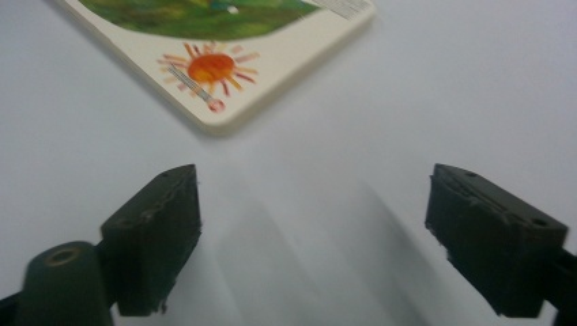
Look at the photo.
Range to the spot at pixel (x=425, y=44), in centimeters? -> I'd say 17.2 centimeters.
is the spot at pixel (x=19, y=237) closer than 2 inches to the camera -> No
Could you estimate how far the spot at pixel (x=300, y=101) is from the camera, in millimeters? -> Maybe 147 millimeters.
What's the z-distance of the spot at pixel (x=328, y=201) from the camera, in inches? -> Looks like 4.7 inches.
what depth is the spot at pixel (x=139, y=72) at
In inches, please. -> 5.8 inches, roughly.
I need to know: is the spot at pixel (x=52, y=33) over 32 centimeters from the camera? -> No
